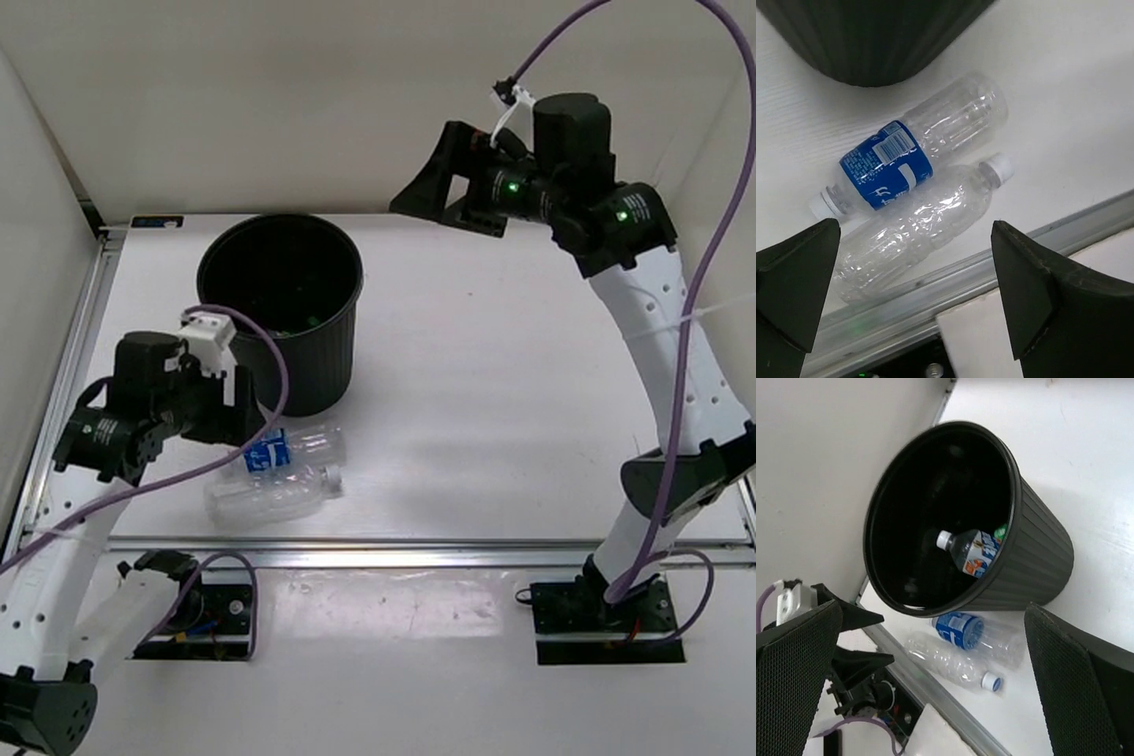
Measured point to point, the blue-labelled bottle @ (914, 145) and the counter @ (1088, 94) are 24.2 cm apart.
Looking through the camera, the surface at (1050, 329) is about 8.1 cm away.
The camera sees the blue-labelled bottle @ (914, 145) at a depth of 27.5 cm.
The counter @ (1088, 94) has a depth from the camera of 38.6 cm.
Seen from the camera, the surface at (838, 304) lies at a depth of 32.8 cm.
